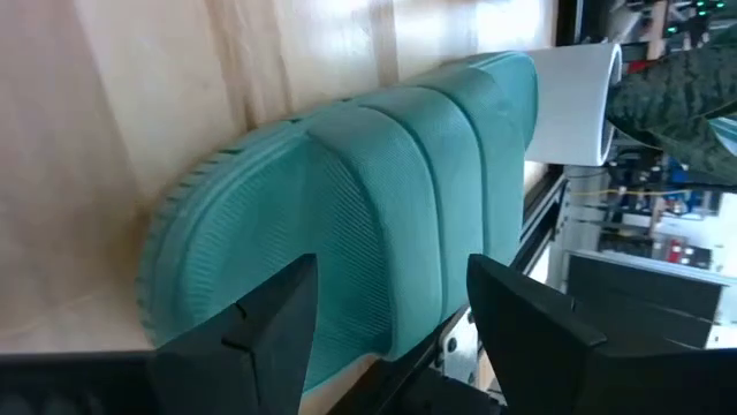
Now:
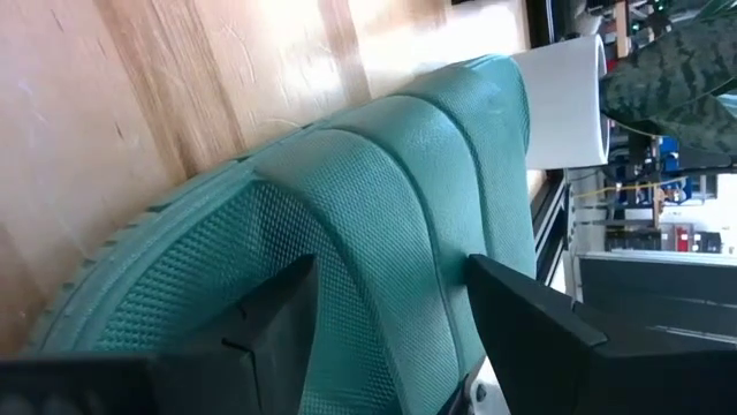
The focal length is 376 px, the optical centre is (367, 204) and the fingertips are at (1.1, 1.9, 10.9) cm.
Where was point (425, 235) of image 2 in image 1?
[433, 208]
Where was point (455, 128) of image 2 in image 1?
[467, 124]
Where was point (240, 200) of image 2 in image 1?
[295, 154]
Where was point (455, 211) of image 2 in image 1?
[460, 195]
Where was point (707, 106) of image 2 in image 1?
[700, 127]
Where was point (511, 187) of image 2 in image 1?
[510, 185]
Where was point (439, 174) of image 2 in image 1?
[450, 164]
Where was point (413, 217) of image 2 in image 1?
[426, 191]
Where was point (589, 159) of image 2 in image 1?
[587, 160]
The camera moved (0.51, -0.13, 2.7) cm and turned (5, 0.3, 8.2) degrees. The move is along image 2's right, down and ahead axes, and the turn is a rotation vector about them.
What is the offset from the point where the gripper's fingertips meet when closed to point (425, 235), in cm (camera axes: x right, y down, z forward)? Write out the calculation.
Match in image 1: (433, 208)
Lens distortion: small
With the camera's turn undone = (433, 208) rotated by (-5, -0.3, -8.2) degrees = (433, 231)
Shift in x = 433 - 425 = 8 px, too small to triangulate
Depth ≈ 10.6 cm
Right of the camera = (x - centre x) * depth / focal length = (425 - 367) * 10.6 / 376 = 1.6 cm
Down from the camera = (y - centre y) * depth / focal length = (235 - 204) * 10.6 / 376 = 0.9 cm
From the fingertips = (right, down, depth) - fingertips = (1.6, 0.9, 10.6) - (1.1, 1.9, 10.9) = (0.5, -1.0, -0.3) cm
Would the fingertips close on that exact spot? maybe
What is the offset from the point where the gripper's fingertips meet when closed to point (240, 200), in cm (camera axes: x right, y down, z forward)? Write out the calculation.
Match in image 1: (295, 154)
Lens distortion: small
With the camera's turn undone = (295, 154) rotated by (-5, -0.3, -8.2) degrees = (289, 198)
Shift in x = 289 - 240 = 49 px
Pixels from centre = 289 - 367 = -78 px
Depth = (focal length * move right - pixels from centre * move ahead) / shift = (376 * 0.51 - (-78) * 2.7) / 49 = (191.76 - (-210.6)) / 49 = 402.36 / 49 = 8.2 cm
Right of the camera = (x - centre x) * depth / focal length = (240 - 367) * 8.2 / 376 = -2.8 cm
Down from the camera = (y - centre y) * depth / focal length = (200 - 204) * 8.2 / 376 = -0.1 cm
From the fingertips = (right, down, depth) - fingertips = (-2.8, -0.1, 8.2) - (1.1, 1.9, 10.9) = (-3.9, -2.0, -2.7) cm
Would the fingertips close on that exact spot? no
